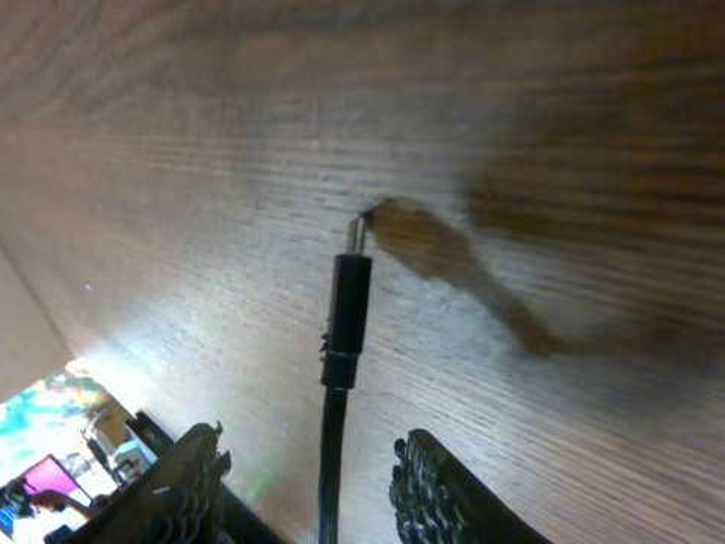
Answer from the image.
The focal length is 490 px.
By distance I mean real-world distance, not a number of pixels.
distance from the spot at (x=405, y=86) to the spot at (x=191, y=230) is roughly 10 cm
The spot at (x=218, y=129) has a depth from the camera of 11 cm.
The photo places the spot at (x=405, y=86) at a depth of 7 cm.
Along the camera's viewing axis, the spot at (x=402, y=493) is 10 cm out.
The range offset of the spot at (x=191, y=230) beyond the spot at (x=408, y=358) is 5 cm.
